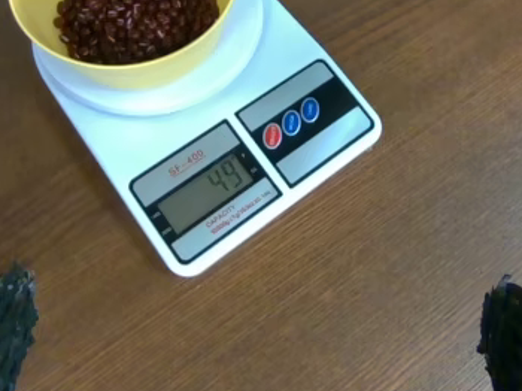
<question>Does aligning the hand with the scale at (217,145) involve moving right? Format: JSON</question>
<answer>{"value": false}</answer>
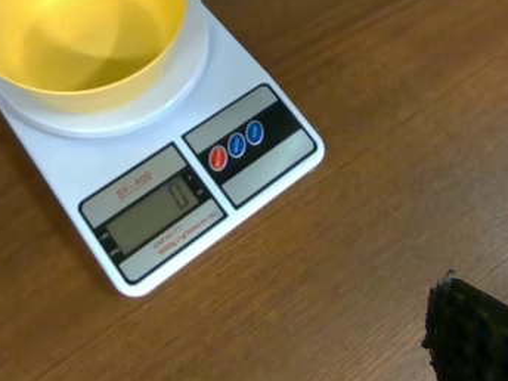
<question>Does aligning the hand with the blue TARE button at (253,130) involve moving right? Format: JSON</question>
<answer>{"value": true}</answer>
